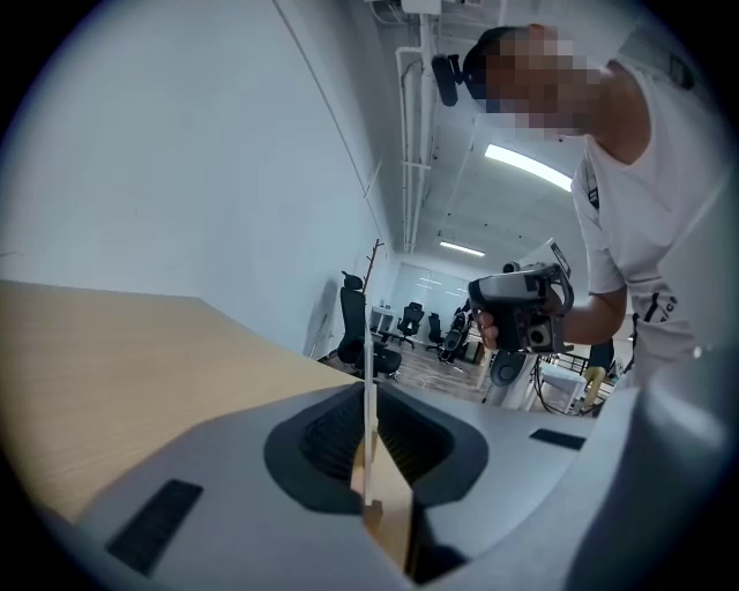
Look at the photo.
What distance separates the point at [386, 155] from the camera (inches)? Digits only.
72.6

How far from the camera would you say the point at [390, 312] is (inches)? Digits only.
156.9

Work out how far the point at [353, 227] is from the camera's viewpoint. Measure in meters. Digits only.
1.727

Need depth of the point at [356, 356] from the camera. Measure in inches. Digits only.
53.0

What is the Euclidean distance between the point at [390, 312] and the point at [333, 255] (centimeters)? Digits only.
272.7

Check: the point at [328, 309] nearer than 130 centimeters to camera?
Nope.

